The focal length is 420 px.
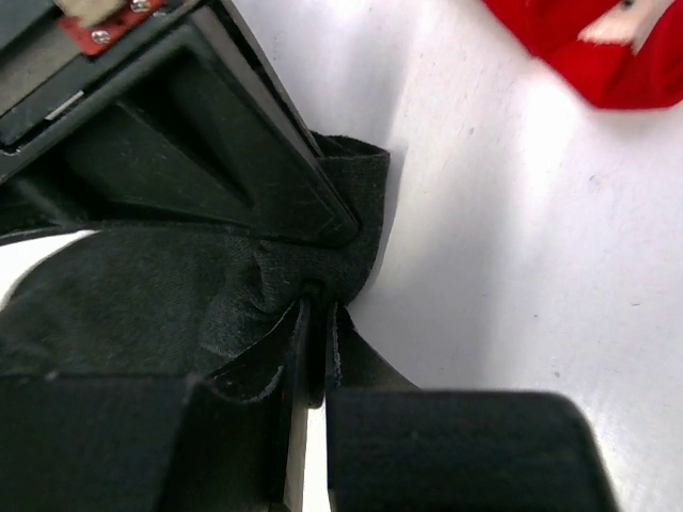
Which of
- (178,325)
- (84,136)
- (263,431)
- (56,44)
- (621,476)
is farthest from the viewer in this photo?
(178,325)

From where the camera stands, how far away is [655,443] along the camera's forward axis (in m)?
0.119

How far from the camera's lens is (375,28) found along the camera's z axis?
157 millimetres

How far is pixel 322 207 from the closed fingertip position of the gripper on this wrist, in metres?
0.041

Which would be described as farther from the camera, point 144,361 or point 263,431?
point 144,361

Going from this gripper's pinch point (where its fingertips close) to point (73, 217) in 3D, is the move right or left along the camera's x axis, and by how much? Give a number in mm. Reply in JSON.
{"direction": "left", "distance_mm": 65}

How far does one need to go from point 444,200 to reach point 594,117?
0.052 meters

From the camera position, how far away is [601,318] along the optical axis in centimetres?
12.6

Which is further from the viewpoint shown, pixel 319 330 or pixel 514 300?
pixel 514 300

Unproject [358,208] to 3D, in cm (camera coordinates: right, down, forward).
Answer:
(0.6, -1.7, 14.3)

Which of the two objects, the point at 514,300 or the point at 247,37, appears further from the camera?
the point at 514,300

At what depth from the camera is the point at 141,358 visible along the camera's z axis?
177 millimetres

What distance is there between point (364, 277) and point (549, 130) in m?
0.077

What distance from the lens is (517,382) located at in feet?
0.435

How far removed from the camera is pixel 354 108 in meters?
0.158

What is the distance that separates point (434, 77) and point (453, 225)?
0.054 meters

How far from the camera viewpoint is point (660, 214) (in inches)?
4.84

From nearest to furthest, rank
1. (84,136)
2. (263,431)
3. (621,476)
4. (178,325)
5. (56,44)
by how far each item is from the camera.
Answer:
(263,431) < (56,44) < (84,136) < (621,476) < (178,325)

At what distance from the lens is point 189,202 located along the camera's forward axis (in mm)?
115

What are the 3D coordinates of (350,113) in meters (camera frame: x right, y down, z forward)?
(0.004, -0.055, 0.158)

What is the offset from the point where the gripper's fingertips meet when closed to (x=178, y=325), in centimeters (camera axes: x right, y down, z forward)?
(-6.1, 1.0, 2.4)

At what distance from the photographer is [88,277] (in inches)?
7.11

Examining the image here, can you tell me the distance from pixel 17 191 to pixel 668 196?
17.7 centimetres

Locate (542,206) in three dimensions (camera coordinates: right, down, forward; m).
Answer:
(0.065, -0.017, 0.134)

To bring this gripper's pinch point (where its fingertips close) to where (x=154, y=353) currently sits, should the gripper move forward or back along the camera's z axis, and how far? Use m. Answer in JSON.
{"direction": "forward", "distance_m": 0.027}

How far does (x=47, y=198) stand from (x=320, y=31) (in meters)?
0.117

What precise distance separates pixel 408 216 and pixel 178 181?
77 millimetres
